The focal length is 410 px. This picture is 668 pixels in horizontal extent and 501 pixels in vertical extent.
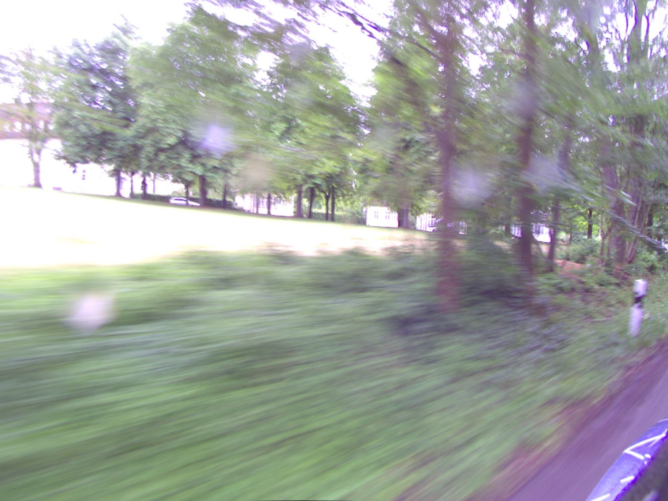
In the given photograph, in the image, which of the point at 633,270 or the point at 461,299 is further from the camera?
the point at 633,270

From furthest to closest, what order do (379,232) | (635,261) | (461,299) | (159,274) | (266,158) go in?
(379,232), (635,261), (266,158), (461,299), (159,274)

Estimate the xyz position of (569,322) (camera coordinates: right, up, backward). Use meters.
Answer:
(4.45, -1.30, -8.19)

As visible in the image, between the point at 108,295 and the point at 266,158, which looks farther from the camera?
the point at 266,158

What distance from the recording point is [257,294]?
17.4 feet

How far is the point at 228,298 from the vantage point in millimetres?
4452

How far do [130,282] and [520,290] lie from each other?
6568 millimetres

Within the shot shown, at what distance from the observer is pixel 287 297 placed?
5223 millimetres

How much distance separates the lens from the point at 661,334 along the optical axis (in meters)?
7.09

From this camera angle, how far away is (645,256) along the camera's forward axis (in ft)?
65.5

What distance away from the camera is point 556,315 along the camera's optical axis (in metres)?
8.34

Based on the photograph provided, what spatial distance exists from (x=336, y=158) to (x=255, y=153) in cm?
323

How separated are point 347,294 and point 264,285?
143cm

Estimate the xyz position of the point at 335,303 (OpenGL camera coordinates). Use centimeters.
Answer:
(1, -73, -599)

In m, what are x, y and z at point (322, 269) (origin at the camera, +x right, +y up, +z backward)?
(-0.20, -0.32, -7.02)

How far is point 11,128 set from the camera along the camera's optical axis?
4686mm

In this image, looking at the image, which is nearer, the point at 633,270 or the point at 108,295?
the point at 108,295

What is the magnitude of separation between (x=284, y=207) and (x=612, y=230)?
2219 inches

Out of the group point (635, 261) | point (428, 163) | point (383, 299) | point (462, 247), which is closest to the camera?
point (383, 299)

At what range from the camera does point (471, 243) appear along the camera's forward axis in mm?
7186

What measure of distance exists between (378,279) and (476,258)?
7.68 ft

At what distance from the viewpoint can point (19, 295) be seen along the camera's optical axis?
3.76m

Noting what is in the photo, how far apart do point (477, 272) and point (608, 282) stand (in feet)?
24.2
